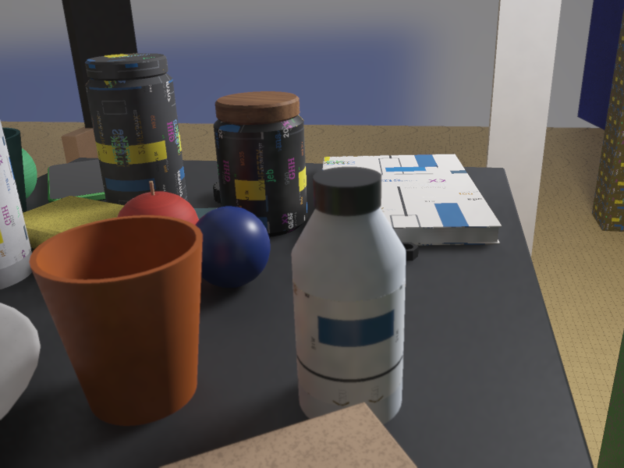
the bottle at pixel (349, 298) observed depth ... 25.4 centimetres
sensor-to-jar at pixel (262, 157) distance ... 47.1 centimetres
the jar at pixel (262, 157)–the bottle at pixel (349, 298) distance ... 24.0 centimetres
